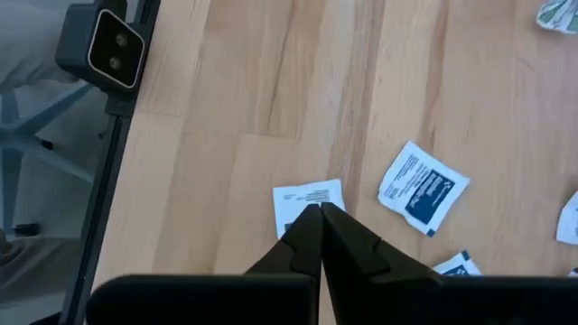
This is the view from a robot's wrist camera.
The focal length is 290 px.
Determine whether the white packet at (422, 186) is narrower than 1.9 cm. no
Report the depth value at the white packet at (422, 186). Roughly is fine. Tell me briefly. In camera coordinates, the white packet at (422, 186) has a depth of 20 cm.
